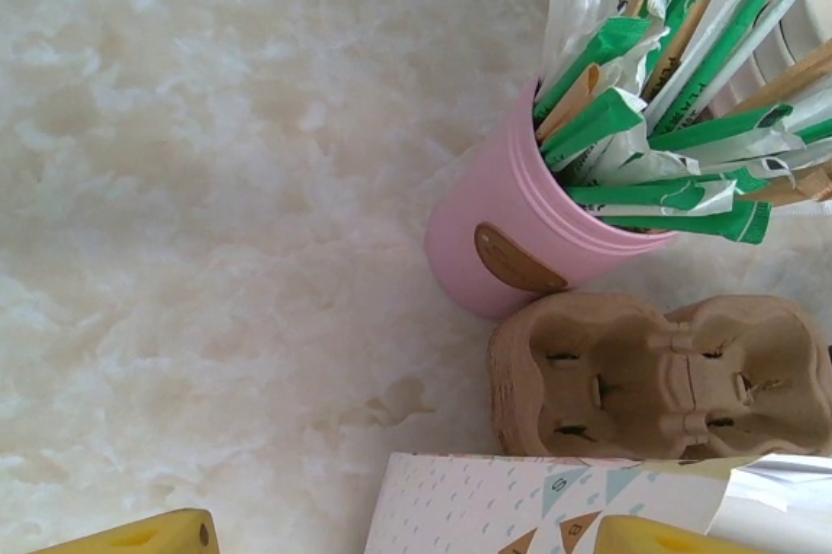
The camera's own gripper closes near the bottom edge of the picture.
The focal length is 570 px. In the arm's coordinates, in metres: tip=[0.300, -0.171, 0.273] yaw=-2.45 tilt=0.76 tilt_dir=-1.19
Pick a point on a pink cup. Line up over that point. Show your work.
Pink cup: at (509, 241)
Spot straight below the gripper: (284, 499)
Error right in the image ≈ 0.099 m
Error up in the image ≈ 0.131 m
Image right, in the arm's axes = (cos(yaw), sin(yaw)) = (cos(-2.45), sin(-2.45)) = (-0.770, -0.638)
Image up, in the arm's axes = (-sin(yaw), cos(yaw)) = (0.638, -0.770)
Move = error right · image right + error up · image up = 0.099 · (-0.770, -0.638) + 0.131 · (0.638, -0.770) = (0.007, -0.164) m
Target = tip + move = (0.300, -0.171) + (0.007, -0.164) = (0.307, -0.335) m
Distance to move = √(0.007² + (-0.164)²) = 0.164 m
Lined up to begin with (within 0.02 m)? 0.164 ≥ 0.02, so no
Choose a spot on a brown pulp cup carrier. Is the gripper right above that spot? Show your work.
Brown pulp cup carrier: at (596, 374)
Spot straight below the gripper: (284, 499)
Error right in the image ≈ 0.185 m
Error up in the image ≈ 0.076 m
Image right, in the arm's axes = (cos(yaw), sin(yaw)) = (cos(-2.45), sin(-2.45)) = (-0.770, -0.638)
Image up, in the arm's axes = (-sin(yaw), cos(yaw)) = (0.638, -0.770)
Move = error right · image right + error up · image up = 0.185 · (-0.770, -0.638) + 0.076 · (0.638, -0.770) = (-0.094, -0.177) m
Target = tip + move = (0.300, -0.171) + (-0.094, -0.177) = (0.206, -0.348) m
Distance to move = √((-0.094)² + (-0.177)²) = 0.200 m
Lined up (within 0.02 m)? 0.200 ≥ 0.02, so no
